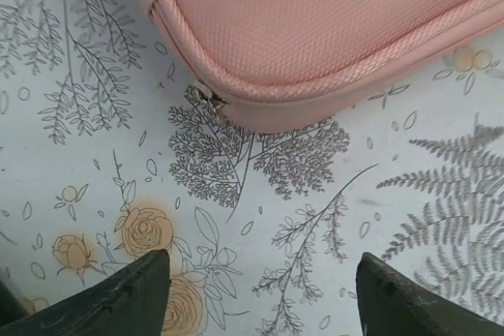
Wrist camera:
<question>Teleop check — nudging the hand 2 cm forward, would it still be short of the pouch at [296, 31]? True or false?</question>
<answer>True</answer>
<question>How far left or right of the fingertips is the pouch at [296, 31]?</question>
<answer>Right by 1.0 cm</answer>
